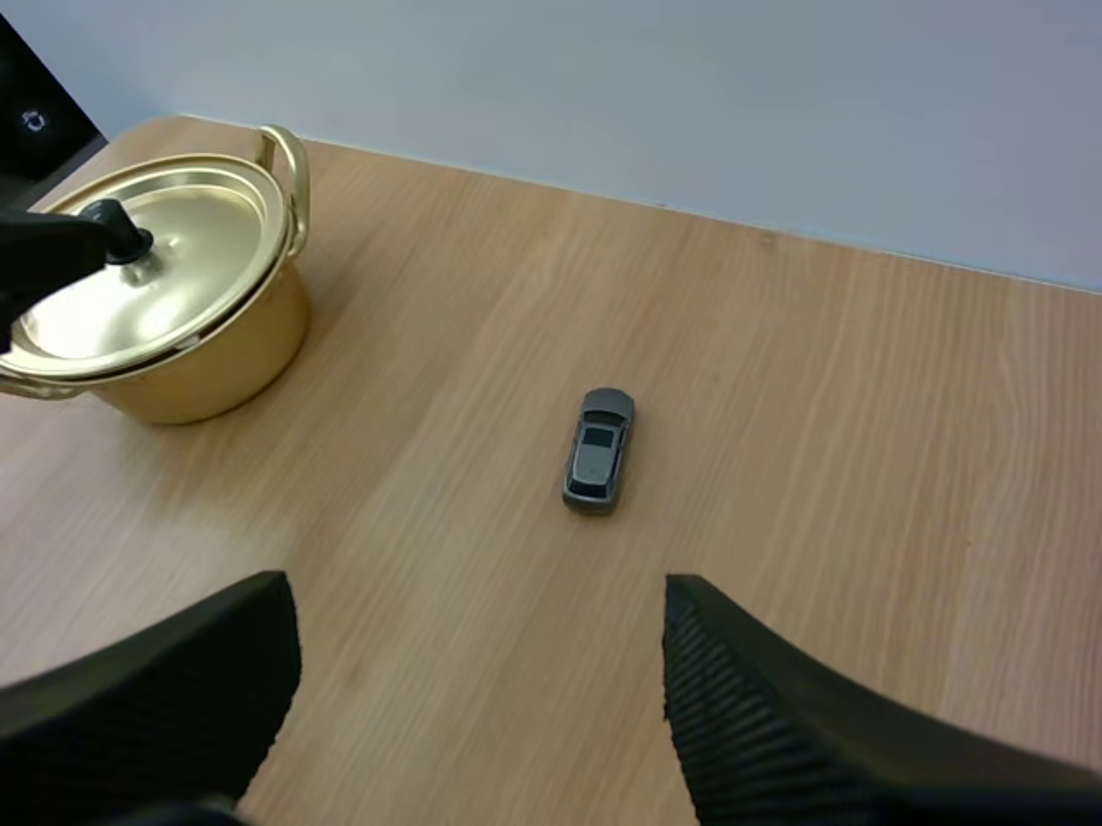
After a quarter turn clockwise of the image, which of the car or the black knob lies closer to the right edge?
=> The black knob
If the camera pans steadily, which direction, left or right, makes the black knob drop out of view soonest?
=> Right
Held up as a printed transparency and seen from its reverse side, which side of the car would the black knob be on, right or left?
=> Right
